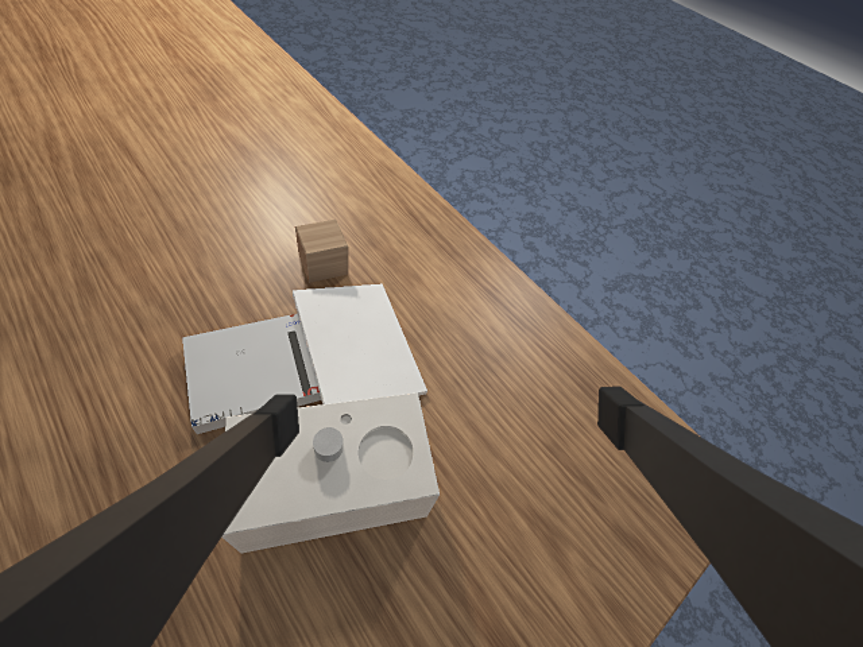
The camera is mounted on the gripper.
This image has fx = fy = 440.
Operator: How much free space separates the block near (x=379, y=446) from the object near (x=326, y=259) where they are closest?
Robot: 15 centimetres
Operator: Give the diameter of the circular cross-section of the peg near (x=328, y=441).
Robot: 2 centimetres
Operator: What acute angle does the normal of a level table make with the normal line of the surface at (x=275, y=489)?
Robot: 0 degrees
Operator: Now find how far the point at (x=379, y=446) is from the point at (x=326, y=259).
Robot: 19 centimetres
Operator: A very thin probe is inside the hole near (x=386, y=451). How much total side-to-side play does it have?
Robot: 3 centimetres
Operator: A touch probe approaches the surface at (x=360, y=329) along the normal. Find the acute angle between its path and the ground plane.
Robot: 79 degrees
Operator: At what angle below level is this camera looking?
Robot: 53 degrees
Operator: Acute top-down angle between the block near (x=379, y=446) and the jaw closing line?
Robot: 12 degrees
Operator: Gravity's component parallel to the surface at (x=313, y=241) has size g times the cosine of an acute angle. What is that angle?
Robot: 90 degrees
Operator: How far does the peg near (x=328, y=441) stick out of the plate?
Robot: 1 centimetre
